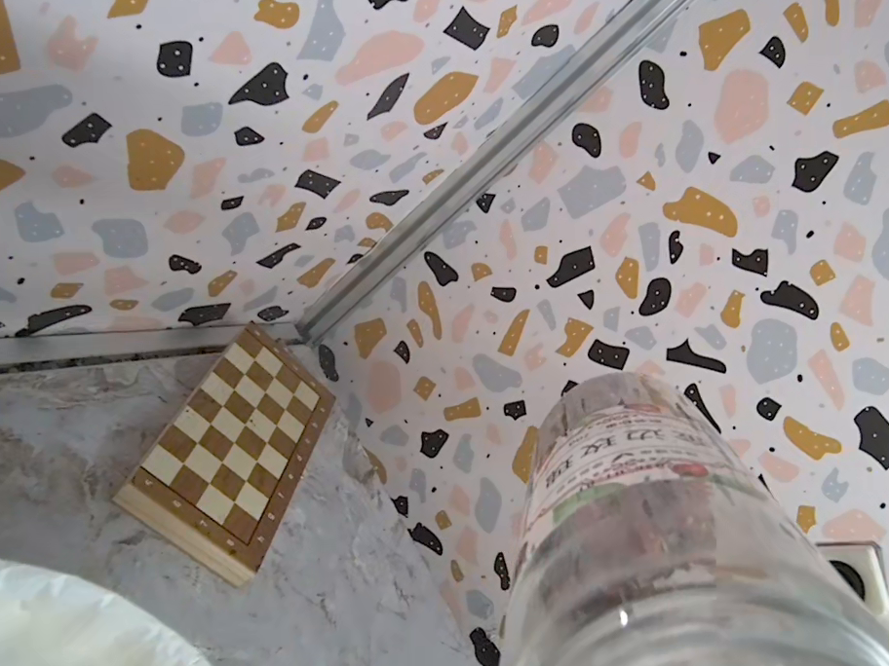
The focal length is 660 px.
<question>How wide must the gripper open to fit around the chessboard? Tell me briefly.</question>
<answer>I'd put it at 11.8 centimeters.</answer>
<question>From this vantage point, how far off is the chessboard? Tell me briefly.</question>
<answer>About 54.1 centimeters.</answer>
